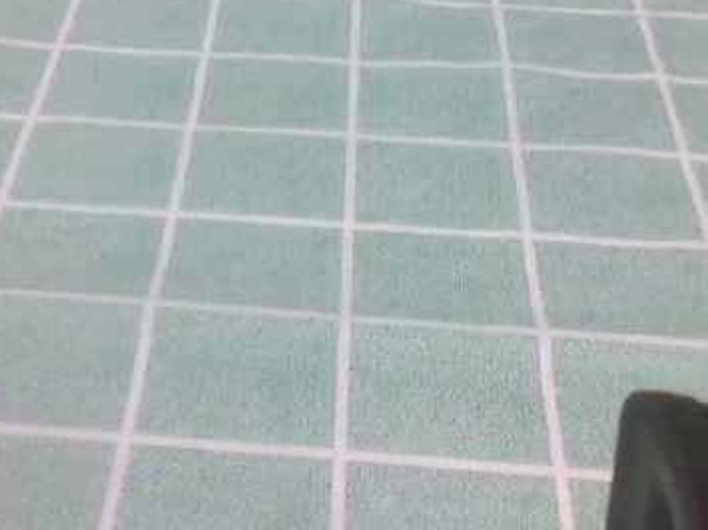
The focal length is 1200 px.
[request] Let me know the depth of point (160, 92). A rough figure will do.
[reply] About 37 cm from the camera.
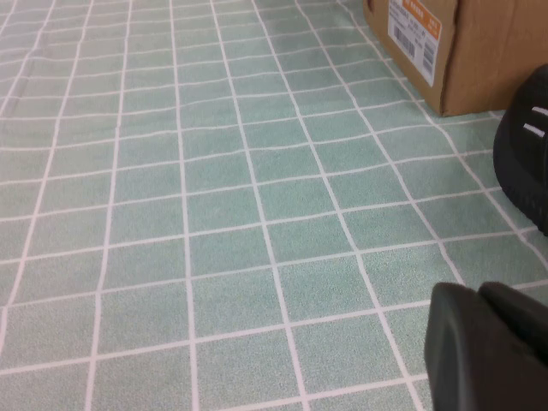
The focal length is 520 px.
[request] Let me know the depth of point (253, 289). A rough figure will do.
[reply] About 28 cm from the camera.
